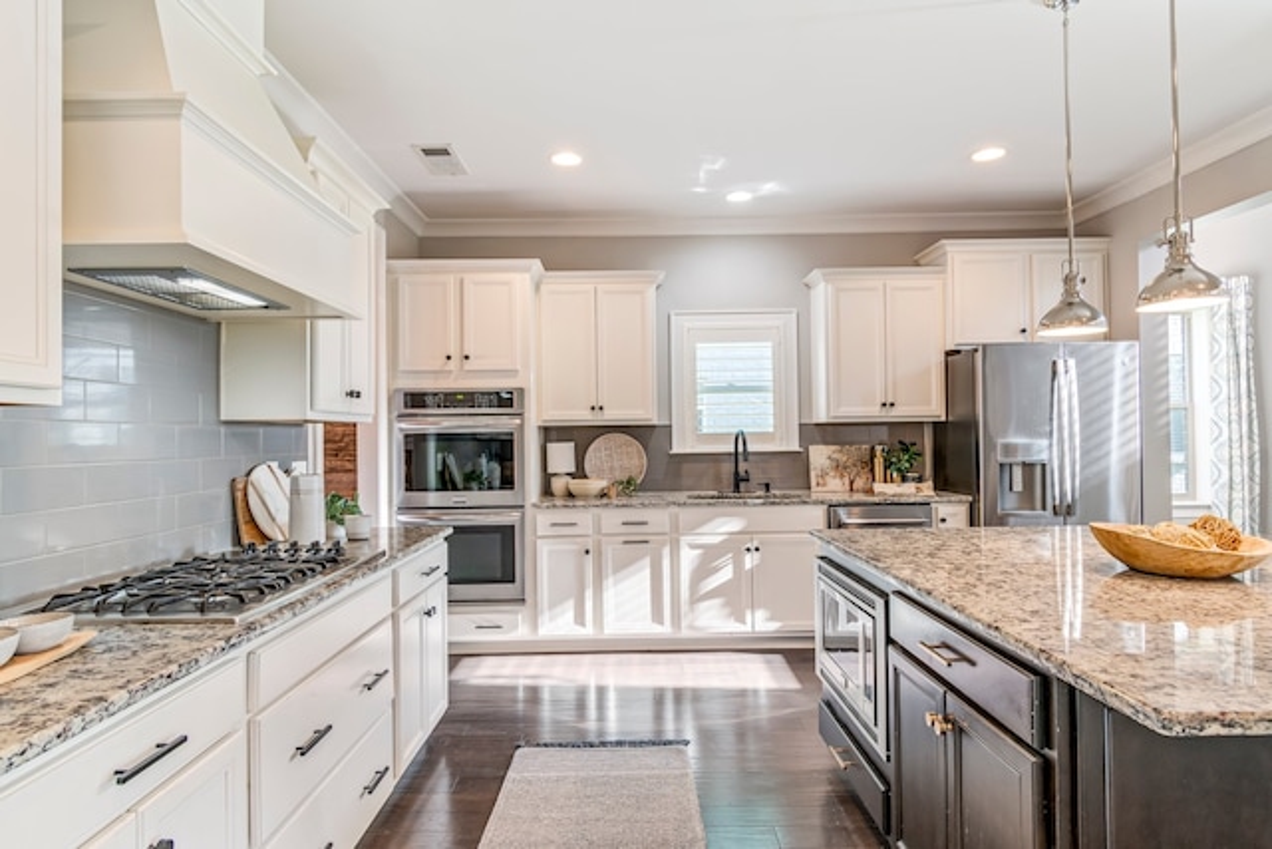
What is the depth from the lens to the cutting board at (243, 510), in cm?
257.4
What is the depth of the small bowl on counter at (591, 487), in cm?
437.5
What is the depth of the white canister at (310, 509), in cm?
250.6
